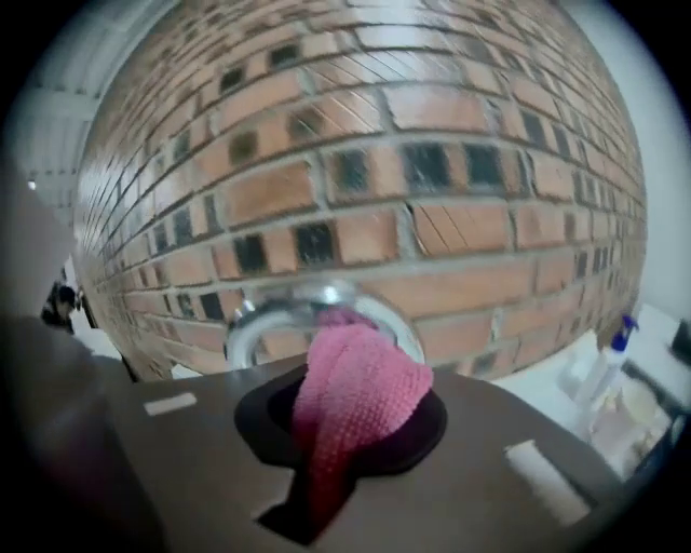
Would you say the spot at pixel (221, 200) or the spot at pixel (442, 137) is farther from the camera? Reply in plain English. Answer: The spot at pixel (221, 200) lies farther out.
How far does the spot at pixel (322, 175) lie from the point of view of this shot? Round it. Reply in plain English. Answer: It's about 14 cm away.
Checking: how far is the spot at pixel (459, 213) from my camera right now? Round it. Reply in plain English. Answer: Roughly 13 cm.
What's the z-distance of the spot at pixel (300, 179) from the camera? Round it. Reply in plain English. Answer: It's roughly 14 cm from the lens.
